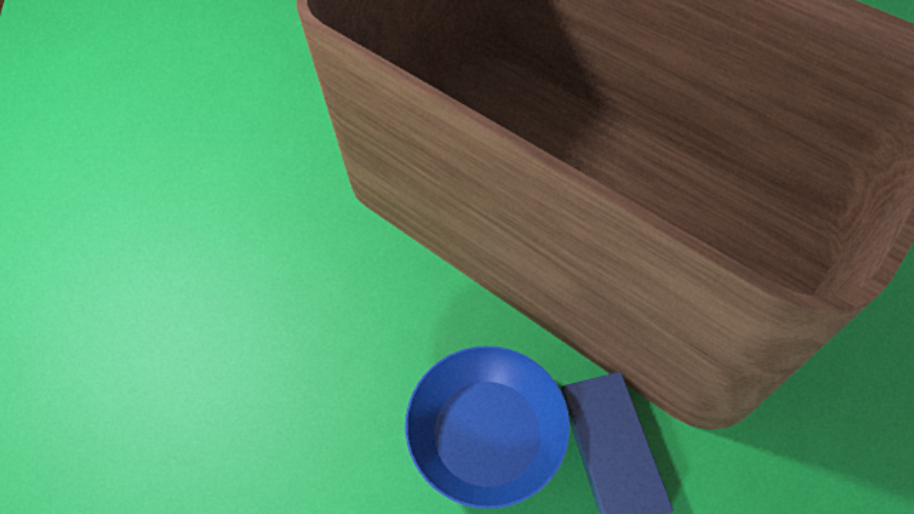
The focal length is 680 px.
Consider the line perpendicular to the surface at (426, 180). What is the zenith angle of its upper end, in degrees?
90 deg
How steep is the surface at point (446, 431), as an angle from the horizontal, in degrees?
0 deg
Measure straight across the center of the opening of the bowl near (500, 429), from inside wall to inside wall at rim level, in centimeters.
11.3 centimetres
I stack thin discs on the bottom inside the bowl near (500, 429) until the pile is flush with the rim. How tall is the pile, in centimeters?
2.5 centimetres
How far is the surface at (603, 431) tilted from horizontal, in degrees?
0 deg
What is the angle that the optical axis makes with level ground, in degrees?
60 deg
